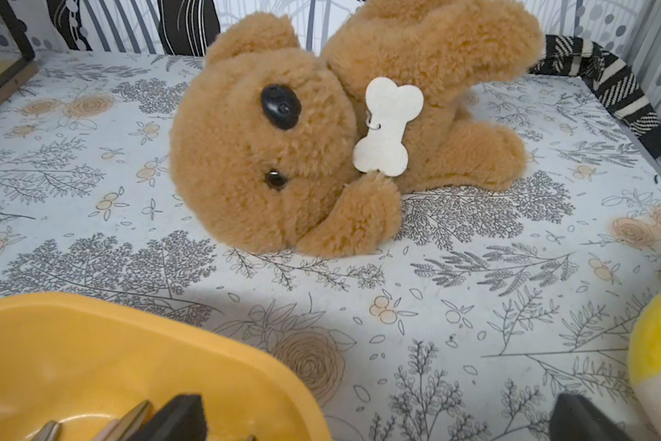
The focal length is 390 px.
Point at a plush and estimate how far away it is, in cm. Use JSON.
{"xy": [269, 128], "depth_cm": 18.3}
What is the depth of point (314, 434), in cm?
11.4
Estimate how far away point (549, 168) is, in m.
0.32
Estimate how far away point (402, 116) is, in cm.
22.7
